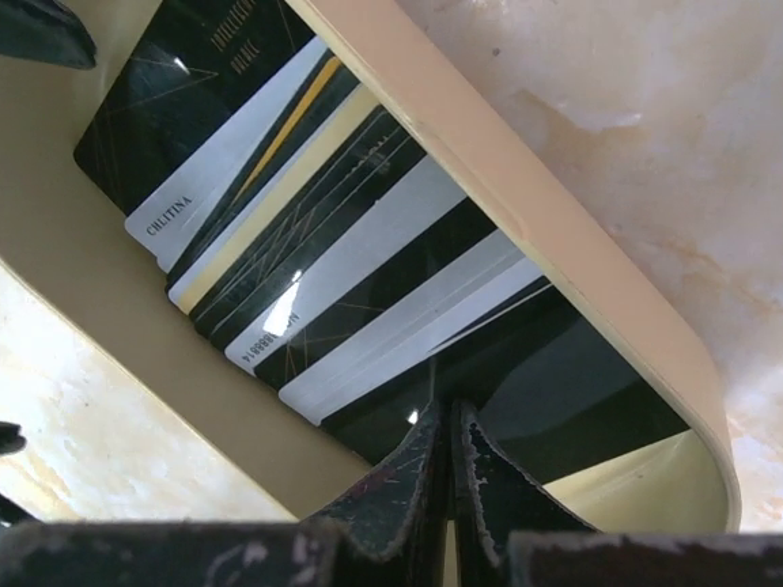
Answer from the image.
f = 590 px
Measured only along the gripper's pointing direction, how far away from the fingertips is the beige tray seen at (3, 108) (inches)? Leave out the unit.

1.7

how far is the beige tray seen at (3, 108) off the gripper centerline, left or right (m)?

left by 0.101

